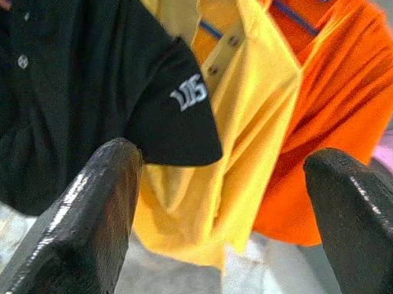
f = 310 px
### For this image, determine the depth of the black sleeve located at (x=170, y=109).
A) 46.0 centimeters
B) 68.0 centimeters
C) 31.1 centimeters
C) 31.1 centimeters

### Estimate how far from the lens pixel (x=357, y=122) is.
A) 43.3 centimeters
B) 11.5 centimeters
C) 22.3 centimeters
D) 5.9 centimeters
A) 43.3 centimeters

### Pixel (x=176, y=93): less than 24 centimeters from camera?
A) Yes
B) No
B) No

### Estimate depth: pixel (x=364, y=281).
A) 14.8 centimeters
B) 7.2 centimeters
B) 7.2 centimeters

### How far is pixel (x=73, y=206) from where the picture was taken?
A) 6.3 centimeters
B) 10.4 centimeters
A) 6.3 centimeters

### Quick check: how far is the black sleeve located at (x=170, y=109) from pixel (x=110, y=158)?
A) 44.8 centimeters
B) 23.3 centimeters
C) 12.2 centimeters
B) 23.3 centimeters

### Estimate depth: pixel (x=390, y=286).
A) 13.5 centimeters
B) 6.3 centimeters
B) 6.3 centimeters

